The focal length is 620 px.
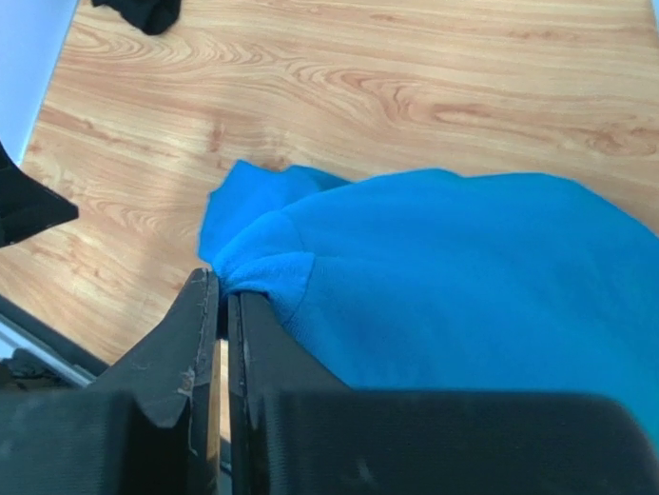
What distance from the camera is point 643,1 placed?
1.691 feet

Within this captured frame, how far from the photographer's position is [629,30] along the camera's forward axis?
1.693 ft

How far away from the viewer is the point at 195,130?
27.04 inches

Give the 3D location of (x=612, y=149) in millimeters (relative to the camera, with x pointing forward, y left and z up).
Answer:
(510, -215, 77)

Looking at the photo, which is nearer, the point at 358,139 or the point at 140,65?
the point at 358,139

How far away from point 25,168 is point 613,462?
2.948 feet

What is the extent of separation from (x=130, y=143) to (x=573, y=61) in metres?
0.486

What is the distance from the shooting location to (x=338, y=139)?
609 millimetres

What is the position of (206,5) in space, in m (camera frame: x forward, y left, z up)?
(0.707, 0.147, 0.291)

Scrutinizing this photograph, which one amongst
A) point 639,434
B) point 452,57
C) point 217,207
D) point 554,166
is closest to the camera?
point 639,434

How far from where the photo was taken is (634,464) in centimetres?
3.5

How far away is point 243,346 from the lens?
0.094 meters

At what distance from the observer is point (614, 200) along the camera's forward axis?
1.655 ft

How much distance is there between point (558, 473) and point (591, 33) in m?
0.565

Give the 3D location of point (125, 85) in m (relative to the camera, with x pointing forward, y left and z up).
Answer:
(0.745, 0.262, 0.208)

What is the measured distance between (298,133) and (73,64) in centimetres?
38.7

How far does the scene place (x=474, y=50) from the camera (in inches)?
22.29

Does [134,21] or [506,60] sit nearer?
[506,60]

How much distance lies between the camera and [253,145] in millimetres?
649

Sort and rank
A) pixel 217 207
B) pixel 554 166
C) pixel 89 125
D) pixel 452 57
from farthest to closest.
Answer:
pixel 89 125 > pixel 217 207 > pixel 452 57 > pixel 554 166

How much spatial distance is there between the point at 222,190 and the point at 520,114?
293mm

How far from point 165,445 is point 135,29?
80.6 centimetres
